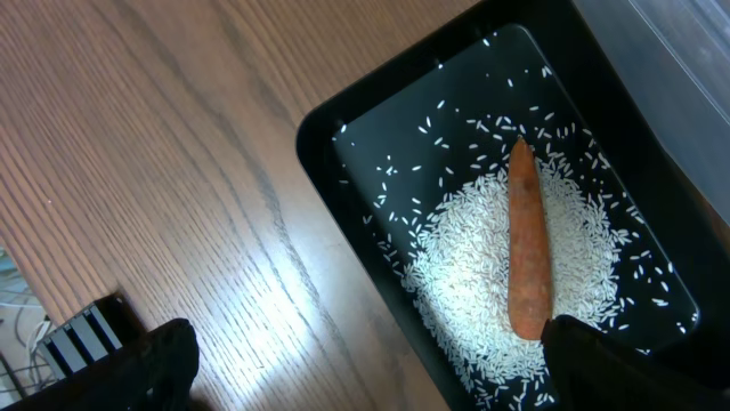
(1) If you stood in front of the camera, facing it, which way, left or right, would you turn your head to look straight at the carrot?
Solution: left
(2) To move the carrot toward the middle of the image, do I slide it left or right?
Solution: left
